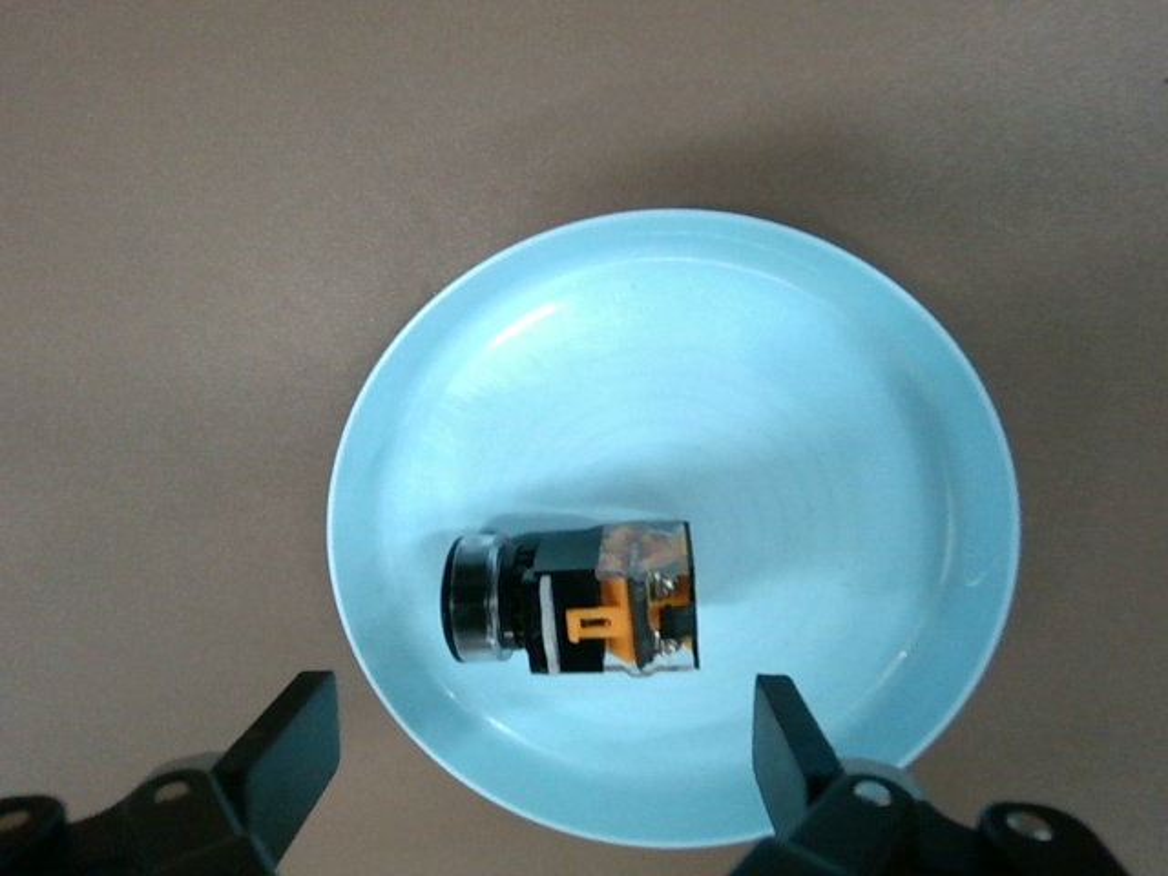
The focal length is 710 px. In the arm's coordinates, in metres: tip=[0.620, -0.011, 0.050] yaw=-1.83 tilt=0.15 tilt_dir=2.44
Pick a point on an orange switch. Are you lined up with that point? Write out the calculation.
Orange switch: pixel (577, 619)
Where the gripper would land: (553, 673)
Error right in the picture ≈ 0.006 m
Error up in the picture ≈ 0.015 m
Picture right, in the arm's axes = (cos(yaw), sin(yaw)) = (cos(-1.83), sin(-1.83)) = (-0.256, -0.967)
Picture up, in the arm's axes = (-sin(yaw), cos(yaw)) = (0.967, -0.256)
Move = error right * picture right + error up * picture up = 0.006 * (-0.256, -0.967) + 0.015 * (0.967, -0.256) = (0.013, -0.010) m
Goal = tip + move = (0.620, -0.011) + (0.013, -0.010) = (0.633, -0.021) m
Length of the move = sqrt(0.013^2 + (-0.010)^2) = 0.016 m
Lined up (within 0.02 m)? 0.016 < 0.02, so yes
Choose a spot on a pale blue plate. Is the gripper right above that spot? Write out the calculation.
Pale blue plate: pixel (875, 384)
Where the gripper would land: (553, 673)
Error right in the picture ≈ 0.084 m
Error up in the picture ≈ 0.070 m
Picture right, in the arm's axes = (cos(yaw), sin(yaw)) = (cos(-1.83), sin(-1.83)) = (-0.256, -0.967)
Picture up, in the arm's axes = (-sin(yaw), cos(yaw)) = (0.967, -0.256)
Move = error right * picture right + error up * picture up = 0.084 * (-0.256, -0.967) + 0.070 * (0.967, -0.256) = (0.046, -0.099) m
Goal = tip + move = (0.620, -0.011) + (0.046, -0.099) = (0.666, -0.110) m
Length of the move = sqrt(0.046^2 + (-0.099)^2) = 0.109 m
Lined up (within 0.02 m)? 0.109 >= 0.02, so no
